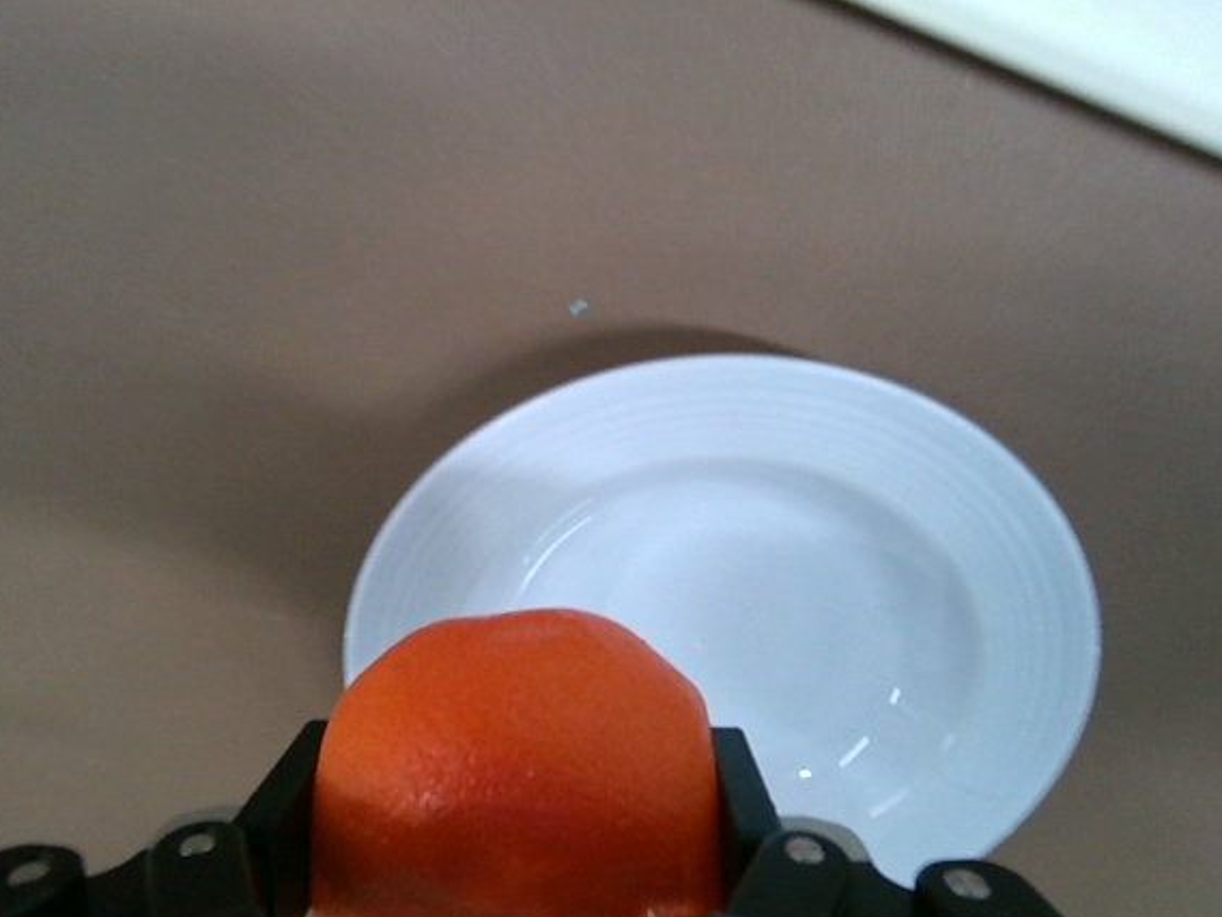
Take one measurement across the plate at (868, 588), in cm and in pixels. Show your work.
Actual size ≈ 20.9 cm
Edge pixels: (436, 463), (1090, 703)
Size in the image = sqrt((1090 - 436)^2 + (703 - 463)^2) = 697 px
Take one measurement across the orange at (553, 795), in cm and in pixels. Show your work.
Actual size ≈ 6.1 cm
Edge pixels: (315, 795), (717, 795)
Size in the image = 717 - 315 = 402 px
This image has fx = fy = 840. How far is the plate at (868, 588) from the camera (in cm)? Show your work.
Distance = focal length * actual size / size in the image = 840 * 20.9 / 697 = 25.2 cm
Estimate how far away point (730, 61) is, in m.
0.20
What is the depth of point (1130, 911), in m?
0.31
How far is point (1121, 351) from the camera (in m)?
0.23
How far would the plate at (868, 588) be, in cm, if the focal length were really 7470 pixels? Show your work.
Distance = focal length * actual size / size in the image = 7470 * 20.9 / 697 = 224.0 cm
